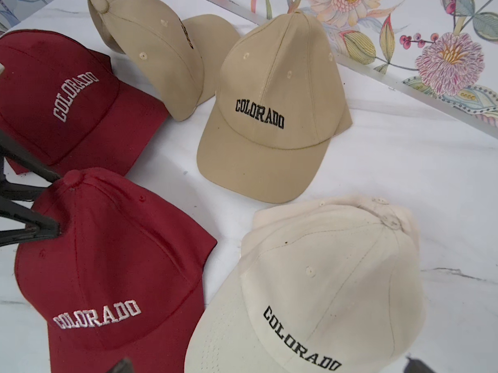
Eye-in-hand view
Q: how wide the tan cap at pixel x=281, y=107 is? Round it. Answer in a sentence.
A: It's about 0.19 meters across.
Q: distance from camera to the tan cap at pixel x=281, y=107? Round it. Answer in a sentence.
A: It's about 0.34 meters away.
